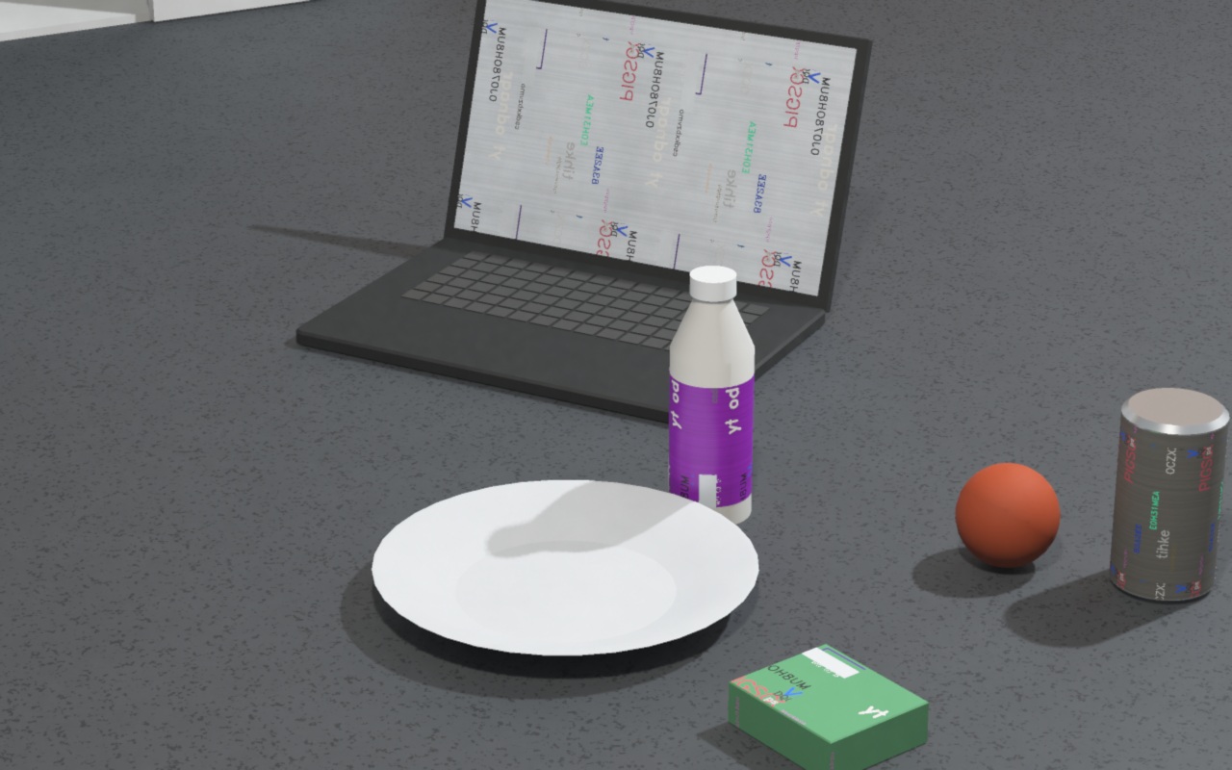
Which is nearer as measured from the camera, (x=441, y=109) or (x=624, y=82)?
(x=624, y=82)

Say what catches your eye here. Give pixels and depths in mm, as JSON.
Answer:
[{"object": "laptop", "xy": [621, 200], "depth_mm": 2355}, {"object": "can", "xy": [1168, 495], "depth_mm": 1832}]

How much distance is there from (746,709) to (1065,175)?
3.335 ft

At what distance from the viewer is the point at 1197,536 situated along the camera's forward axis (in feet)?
6.06

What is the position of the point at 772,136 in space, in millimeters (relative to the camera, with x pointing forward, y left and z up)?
(2296, -121, 192)

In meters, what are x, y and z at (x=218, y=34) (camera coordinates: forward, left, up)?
(2.991, 0.399, 0.352)

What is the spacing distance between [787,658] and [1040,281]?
66.6 cm

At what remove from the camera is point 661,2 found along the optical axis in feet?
10.16

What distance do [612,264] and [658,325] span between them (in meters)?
0.13

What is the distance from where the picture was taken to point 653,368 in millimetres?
2178

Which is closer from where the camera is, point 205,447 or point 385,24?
point 205,447

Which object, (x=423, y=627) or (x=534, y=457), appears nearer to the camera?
(x=423, y=627)

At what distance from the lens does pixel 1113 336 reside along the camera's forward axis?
2.27 meters

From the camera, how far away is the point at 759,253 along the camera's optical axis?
7.563ft

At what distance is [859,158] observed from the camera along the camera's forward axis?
2644 mm

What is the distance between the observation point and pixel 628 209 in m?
2.35

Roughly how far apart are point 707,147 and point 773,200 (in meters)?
0.07

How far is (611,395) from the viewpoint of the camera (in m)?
2.13
